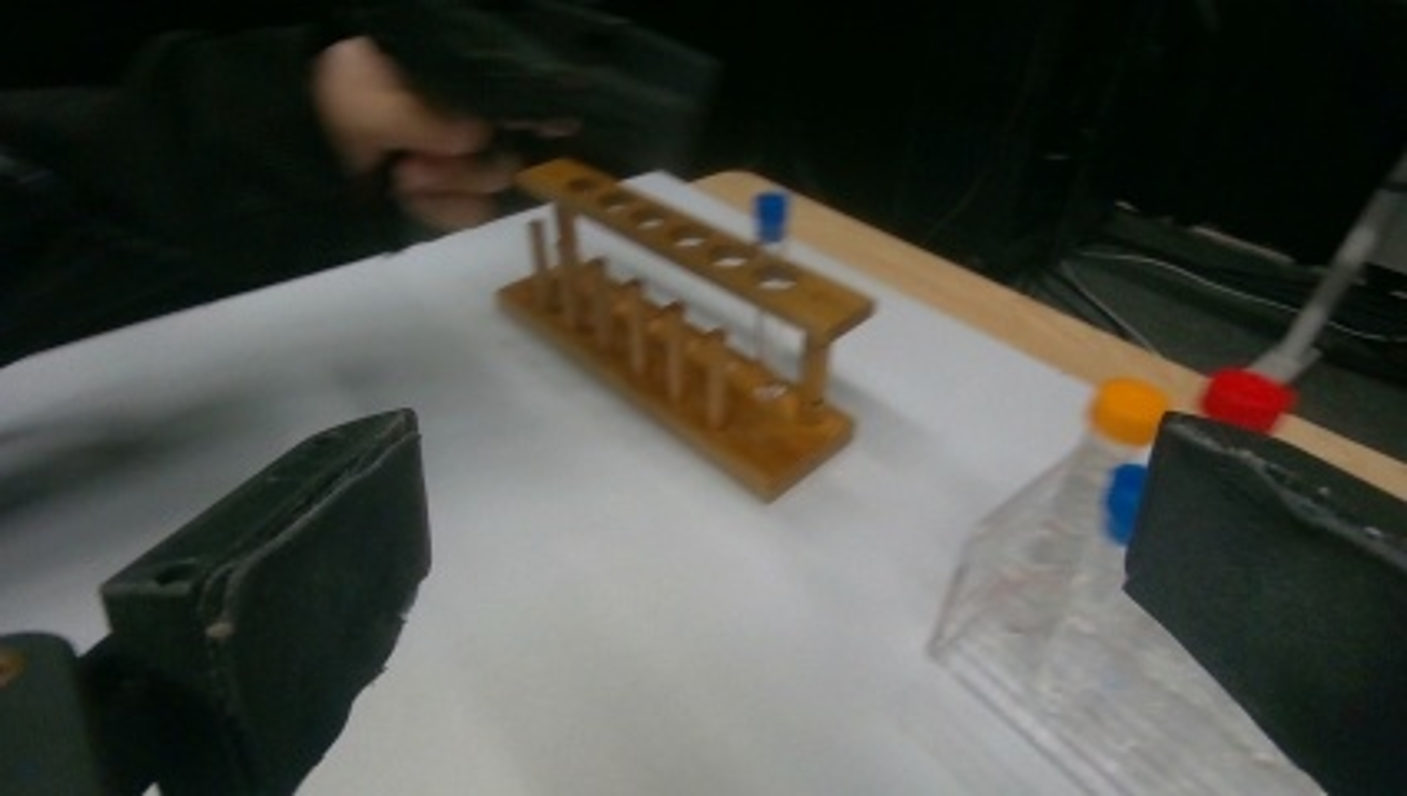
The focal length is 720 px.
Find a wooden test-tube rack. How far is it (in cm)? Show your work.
Pixel: (758, 422)
Edges: (638, 407), (719, 233)
Size in the image = sqrt((719 - 638)**2 + (407 - 233)**2) = 192 px
True size ~ 10.0 cm
Depth = focal length * true size / size in the image = 720 * 10.0 / 192 = 37.5 cm
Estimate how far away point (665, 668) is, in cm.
27.6
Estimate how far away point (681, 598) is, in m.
0.301
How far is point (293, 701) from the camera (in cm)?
6.4
